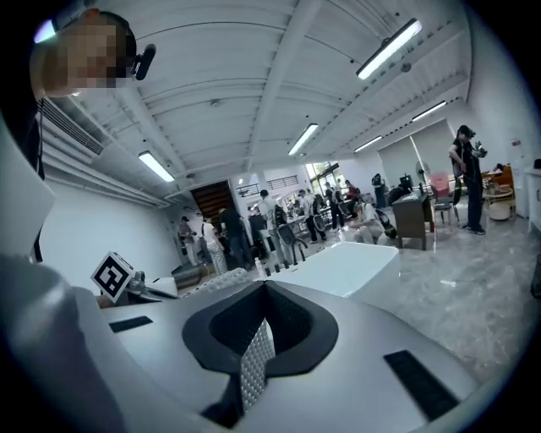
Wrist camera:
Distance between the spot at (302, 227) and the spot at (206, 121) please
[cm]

approx. 330.2cm

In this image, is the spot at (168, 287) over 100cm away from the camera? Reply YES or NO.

YES

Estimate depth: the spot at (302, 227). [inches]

approx. 141.4in

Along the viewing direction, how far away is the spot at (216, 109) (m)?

approx. 1.487m

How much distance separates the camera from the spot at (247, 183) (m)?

approx. 4.077m

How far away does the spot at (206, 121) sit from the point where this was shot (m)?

approx. 1.638m

